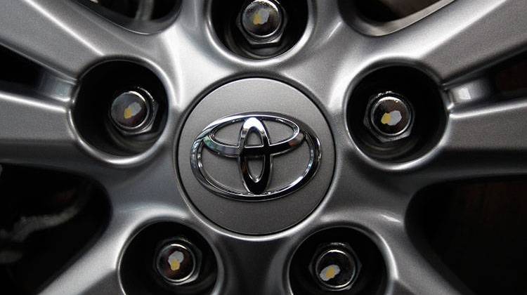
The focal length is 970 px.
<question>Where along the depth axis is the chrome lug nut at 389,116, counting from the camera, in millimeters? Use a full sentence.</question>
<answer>From the lens, the chrome lug nut at 389,116 is about 407 millimeters away.</answer>
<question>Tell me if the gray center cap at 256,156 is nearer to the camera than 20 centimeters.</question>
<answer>No</answer>
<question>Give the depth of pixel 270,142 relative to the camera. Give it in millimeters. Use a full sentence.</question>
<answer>Pixel 270,142 is at a depth of 391 millimeters.</answer>
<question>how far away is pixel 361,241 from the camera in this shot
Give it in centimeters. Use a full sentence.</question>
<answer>The distance between the lens and pixel 361,241 is 41.8 centimeters.</answer>
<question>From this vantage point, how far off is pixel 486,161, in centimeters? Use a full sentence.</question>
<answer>The range from the camera to pixel 486,161 is 39.1 centimeters.</answer>
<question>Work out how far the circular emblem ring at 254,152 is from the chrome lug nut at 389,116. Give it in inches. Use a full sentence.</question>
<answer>As the crow flies, the circular emblem ring at 254,152 to the chrome lug nut at 389,116 is 2.4 inches.</answer>
